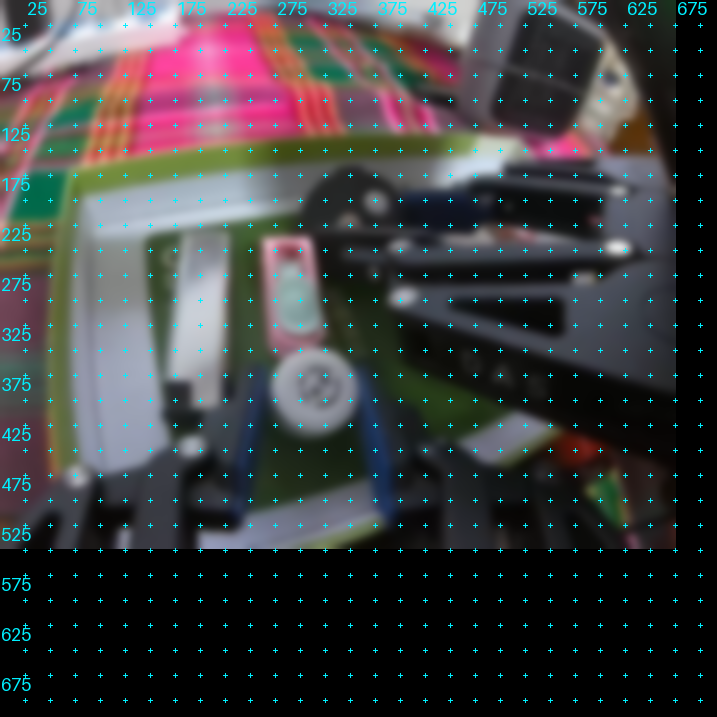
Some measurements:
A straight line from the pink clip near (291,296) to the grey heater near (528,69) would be 23.2 centimetres long.
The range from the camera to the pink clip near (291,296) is 12.6 centimetres.
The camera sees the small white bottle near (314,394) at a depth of 11.0 centimetres.
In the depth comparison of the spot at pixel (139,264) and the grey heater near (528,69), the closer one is the spot at pixel (139,264).
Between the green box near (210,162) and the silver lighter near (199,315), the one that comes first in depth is the silver lighter.
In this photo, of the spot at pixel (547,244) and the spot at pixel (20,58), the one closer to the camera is the spot at pixel (547,244).
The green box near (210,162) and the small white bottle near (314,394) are 10.2 centimetres apart.
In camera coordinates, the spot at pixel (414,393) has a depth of 13.8 centimetres.
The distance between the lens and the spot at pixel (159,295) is 13.7 centimetres.
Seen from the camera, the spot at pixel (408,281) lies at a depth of 10.4 centimetres.
